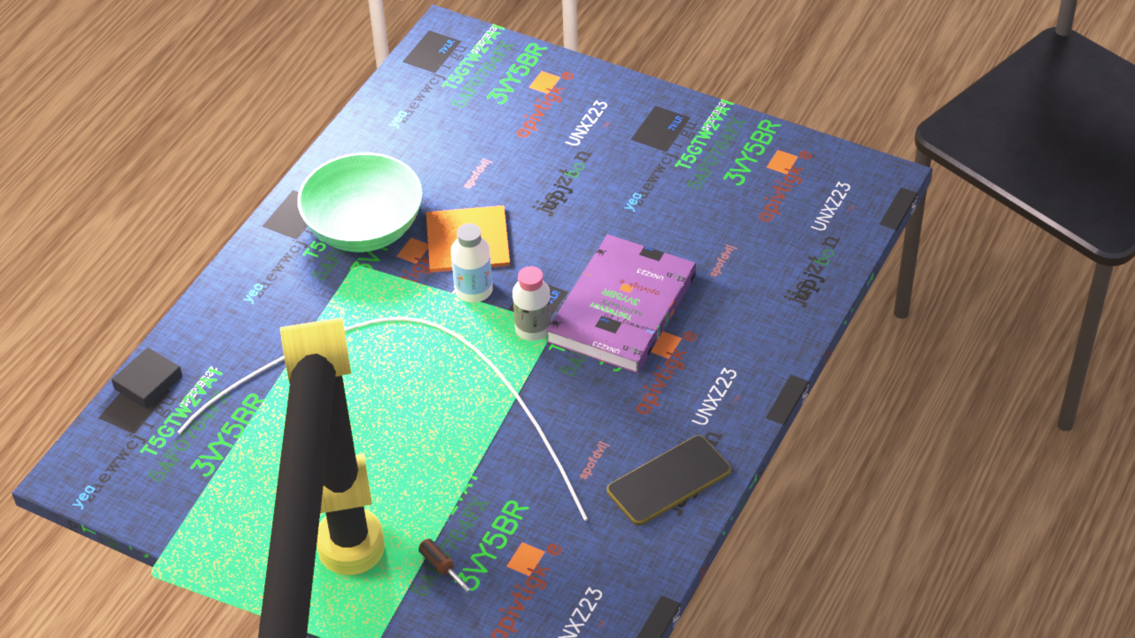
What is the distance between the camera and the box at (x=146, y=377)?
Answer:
roughly 2.57 meters
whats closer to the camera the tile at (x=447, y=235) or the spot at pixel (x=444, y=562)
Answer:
the spot at pixel (x=444, y=562)
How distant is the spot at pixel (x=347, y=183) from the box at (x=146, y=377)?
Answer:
roughly 0.40 meters
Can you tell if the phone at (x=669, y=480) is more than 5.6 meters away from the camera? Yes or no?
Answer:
no
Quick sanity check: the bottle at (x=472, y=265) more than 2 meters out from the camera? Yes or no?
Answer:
yes
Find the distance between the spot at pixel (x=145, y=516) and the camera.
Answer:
roughly 2.46 meters
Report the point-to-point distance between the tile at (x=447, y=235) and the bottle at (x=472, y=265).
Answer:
roughly 0.14 meters
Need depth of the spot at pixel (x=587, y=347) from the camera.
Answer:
roughly 2.59 meters
